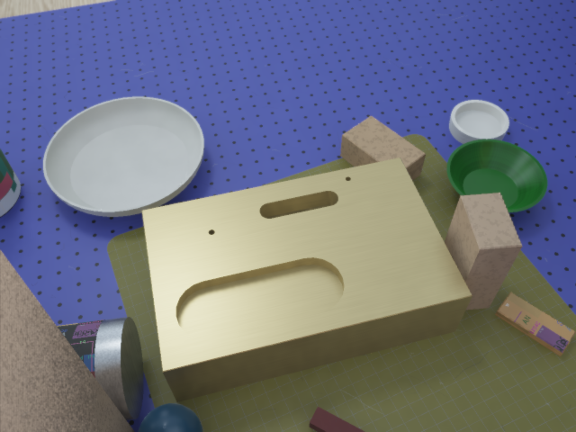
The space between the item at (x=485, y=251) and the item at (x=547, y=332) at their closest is 6 mm.
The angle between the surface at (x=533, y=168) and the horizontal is 53 deg.
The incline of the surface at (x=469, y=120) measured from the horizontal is 0 deg.
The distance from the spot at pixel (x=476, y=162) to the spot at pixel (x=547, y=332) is 163 mm.
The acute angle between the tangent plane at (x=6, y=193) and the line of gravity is 0 deg.
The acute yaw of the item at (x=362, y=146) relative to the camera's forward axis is 40 deg.
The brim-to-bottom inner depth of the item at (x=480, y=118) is 10 mm.
